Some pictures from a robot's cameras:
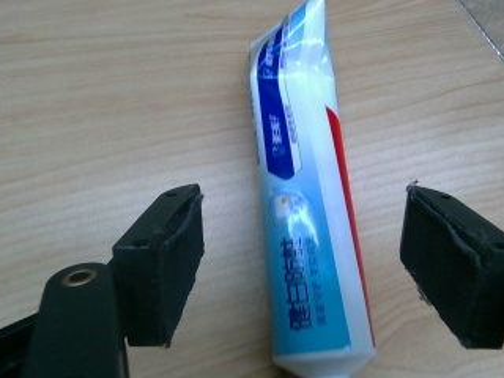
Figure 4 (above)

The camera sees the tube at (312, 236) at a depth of 12.5 cm.
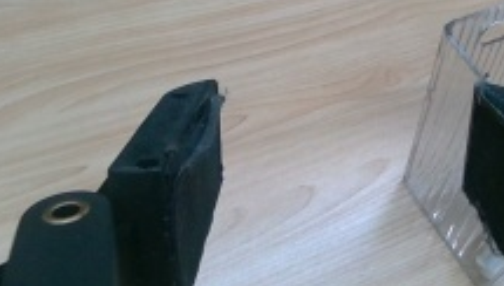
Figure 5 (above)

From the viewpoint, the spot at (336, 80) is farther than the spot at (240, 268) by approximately 7.2 cm.
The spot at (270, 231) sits 27.9 cm from the camera.
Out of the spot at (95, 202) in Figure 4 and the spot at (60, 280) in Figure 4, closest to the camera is the spot at (60, 280) in Figure 4.
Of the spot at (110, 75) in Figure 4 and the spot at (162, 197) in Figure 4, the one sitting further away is the spot at (110, 75) in Figure 4.
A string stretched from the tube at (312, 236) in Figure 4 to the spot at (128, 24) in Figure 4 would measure 19.0 cm.
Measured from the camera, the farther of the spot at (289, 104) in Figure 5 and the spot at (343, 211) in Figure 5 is the spot at (289, 104) in Figure 5.
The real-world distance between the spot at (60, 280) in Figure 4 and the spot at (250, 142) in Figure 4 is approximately 13.2 cm.
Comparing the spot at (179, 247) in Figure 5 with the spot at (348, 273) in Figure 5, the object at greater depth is the spot at (348, 273) in Figure 5.
